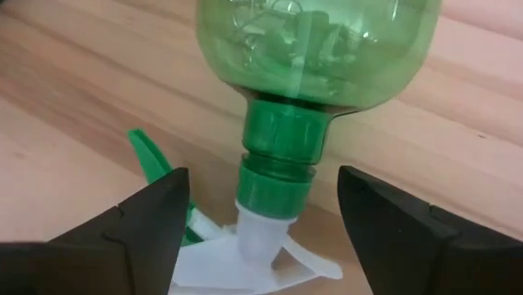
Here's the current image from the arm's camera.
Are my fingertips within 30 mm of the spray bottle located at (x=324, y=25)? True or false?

false

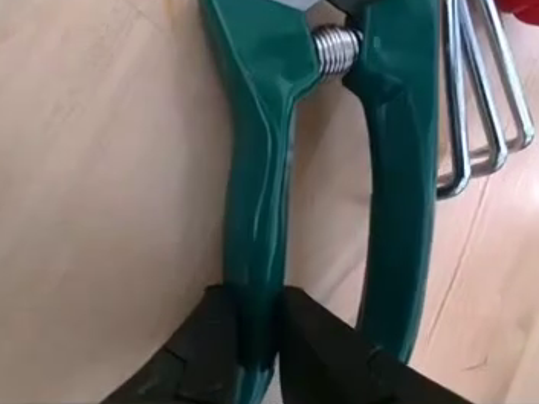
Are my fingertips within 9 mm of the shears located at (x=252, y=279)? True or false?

false

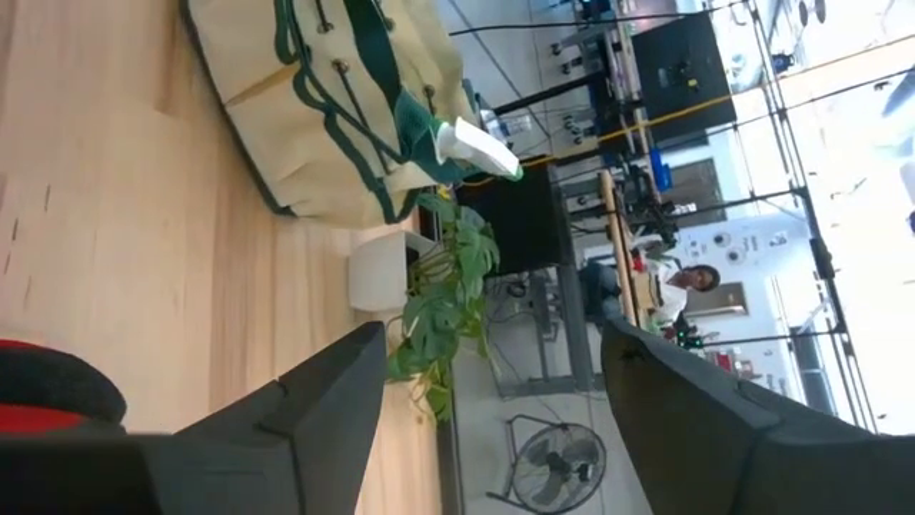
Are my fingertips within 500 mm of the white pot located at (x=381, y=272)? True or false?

true

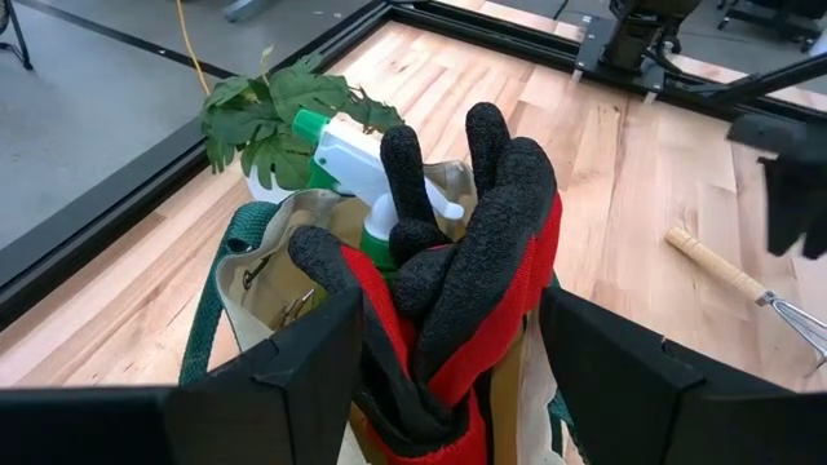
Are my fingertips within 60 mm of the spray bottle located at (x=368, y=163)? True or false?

false

